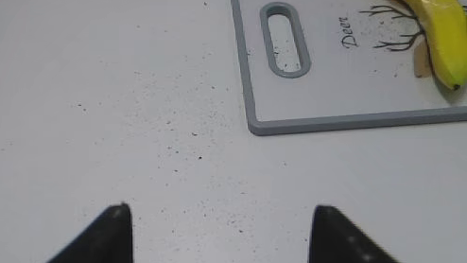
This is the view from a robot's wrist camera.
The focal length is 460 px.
What's the range from the camera to the board at pixel (360, 115), in inches? Return JSON. -> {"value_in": 16.0}
So is the board at pixel (360, 115) left of the fingers, or right of them? Return JSON. -> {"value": "right"}
